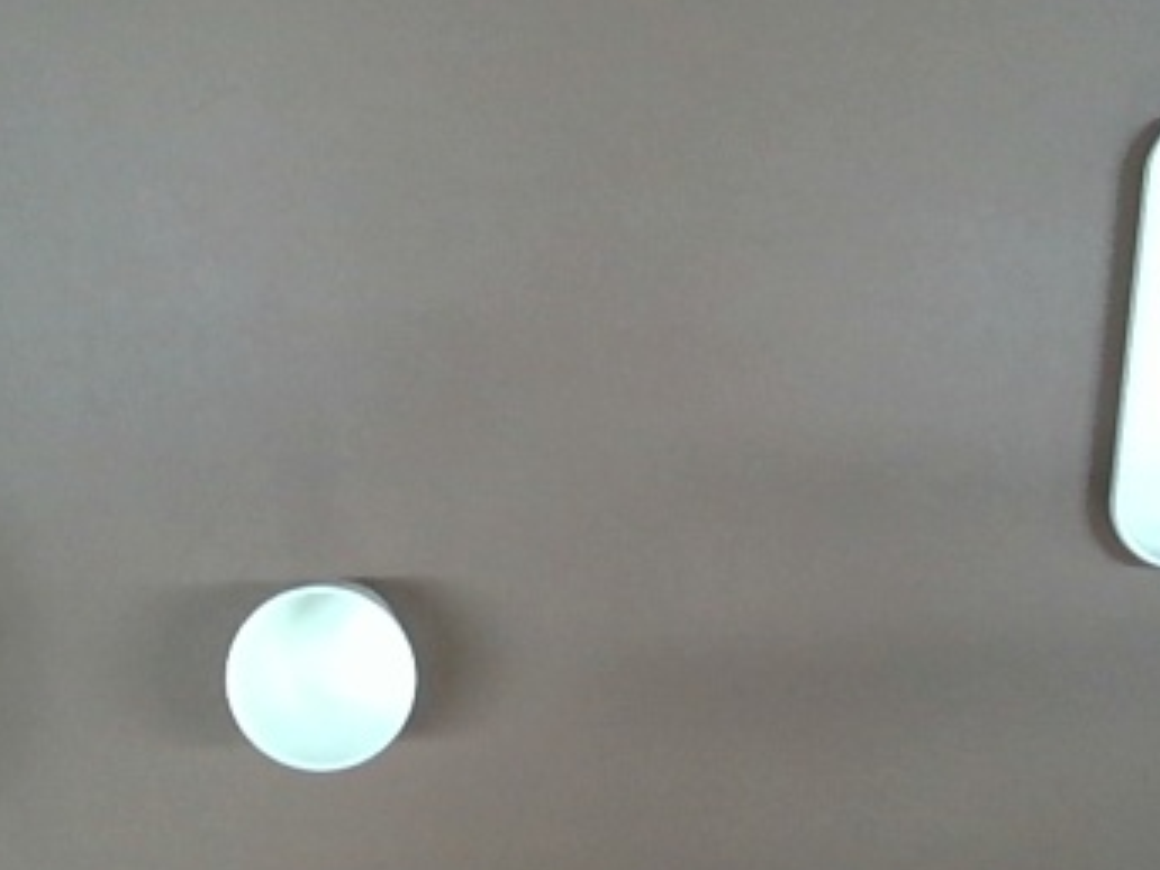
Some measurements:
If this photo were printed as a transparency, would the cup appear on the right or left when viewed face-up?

Left

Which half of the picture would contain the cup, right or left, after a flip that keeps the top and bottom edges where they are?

Right

